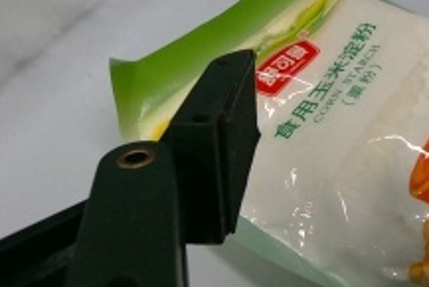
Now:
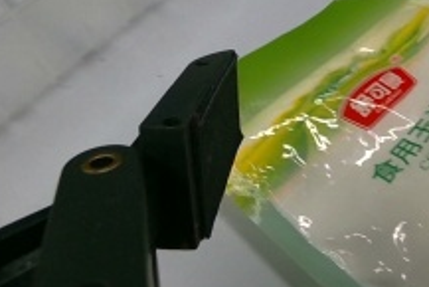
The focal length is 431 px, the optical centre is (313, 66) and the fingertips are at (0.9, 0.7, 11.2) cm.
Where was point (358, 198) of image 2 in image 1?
[262, 156]
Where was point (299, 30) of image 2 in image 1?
[217, 19]
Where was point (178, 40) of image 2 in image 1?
[107, 41]
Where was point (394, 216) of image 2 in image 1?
[289, 166]
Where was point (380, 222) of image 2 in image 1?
[277, 172]
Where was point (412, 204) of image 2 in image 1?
[304, 154]
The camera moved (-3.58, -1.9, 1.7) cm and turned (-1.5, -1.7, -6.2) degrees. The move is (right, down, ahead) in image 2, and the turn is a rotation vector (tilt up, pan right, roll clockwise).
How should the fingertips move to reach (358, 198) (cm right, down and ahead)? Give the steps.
Same point in image 1: (262, 156)
Lens distortion: small
Without the rotation = (262, 156) rotated by (1.5, 1.7, 6.2) degrees = (266, 139)
Shift in x = 266 - 358 = -92 px
Pixels from centre = 266 - 313 = -47 px
Depth = (focal length × move right - pixels from centre × move ahead) / shift = (431 × (-3.58) - (-47) × 1.7) / (-92) = (-1542.98 - (-79.9)) / (-92) = -1463.08 / (-92) = 15.9 cm
Right of the camera = (x - centre x) × depth / focal length = (358 - 313) × 15.9 / 431 = 1.7 cm
Down from the camera = (y - centre y) × depth / focal length = (198 - 66) × 15.9 / 431 = 4.9 cm
Offset = (right, down, depth) - fingertips = (1.7, 4.9, 15.9) - (0.9, 0.7, 11.2) = (0.8, 4.2, 4.7) cm
Would closing now pinch that exact spot? no
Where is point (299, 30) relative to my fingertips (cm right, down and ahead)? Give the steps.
Same point in image 1: (217, 19)
Lens distortion: small
Without the rotation = (217, 19) rotated by (1.5, 1.7, 6.2) degrees = (236, -2)
Shift in x = 236 - 299 = -63 px
Pixels from centre = 236 - 313 = -77 px
Depth = (focal length × move right - pixels from centre × move ahead) / shift = (431 × (-3.58) - (-77) × 1.7) / (-63) = (-1542.98 - (-130.9)) / (-63) = -1412.08 / (-63) = 22.4 cm
Right of the camera = (x - centre x) × depth / focal length = (299 - 313) × 22.4 / 431 = -0.7 cm
Down from the camera = (y - centre y) × depth / focal length = (30 - 66) × 22.4 / 431 = -1.9 cm
Offset = (right, down, depth) - fingertips = (-0.7, -1.9, 22.4) - (0.9, 0.7, 11.2) = (-1.6, -2.6, 11.2) cm
Would closing now pinch that exact spot? no
